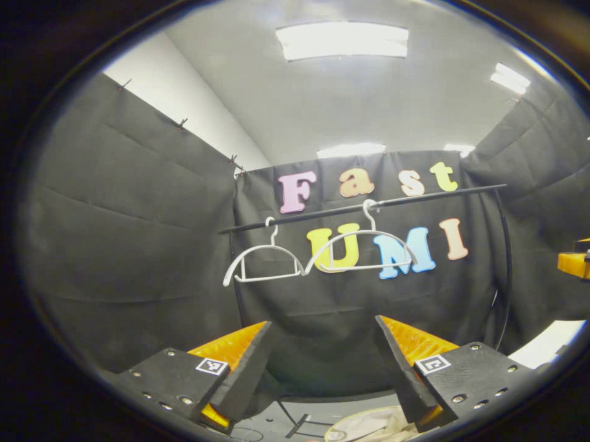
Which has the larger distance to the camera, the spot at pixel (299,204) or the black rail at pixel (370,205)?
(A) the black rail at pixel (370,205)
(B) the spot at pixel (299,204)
B
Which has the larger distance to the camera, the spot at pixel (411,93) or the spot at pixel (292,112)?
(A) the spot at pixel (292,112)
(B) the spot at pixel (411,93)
A
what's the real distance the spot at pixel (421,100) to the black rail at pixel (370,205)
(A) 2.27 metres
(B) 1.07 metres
A
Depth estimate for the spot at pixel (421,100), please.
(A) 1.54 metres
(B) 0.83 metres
A
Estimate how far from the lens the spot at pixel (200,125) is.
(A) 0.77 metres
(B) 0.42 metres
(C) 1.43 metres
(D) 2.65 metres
C
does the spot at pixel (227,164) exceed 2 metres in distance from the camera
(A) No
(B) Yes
A
